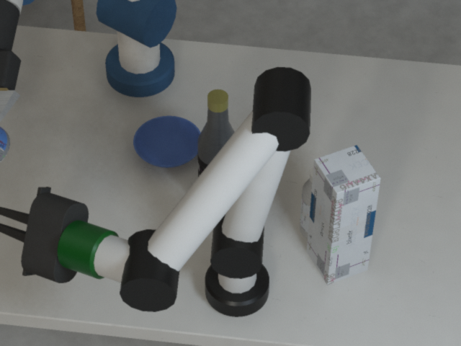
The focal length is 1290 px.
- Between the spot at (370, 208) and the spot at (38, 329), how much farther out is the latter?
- By about 3.0 feet.
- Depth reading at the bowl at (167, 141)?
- The depth is 6.8 feet.
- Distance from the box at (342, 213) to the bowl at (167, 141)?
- About 1.3 feet.
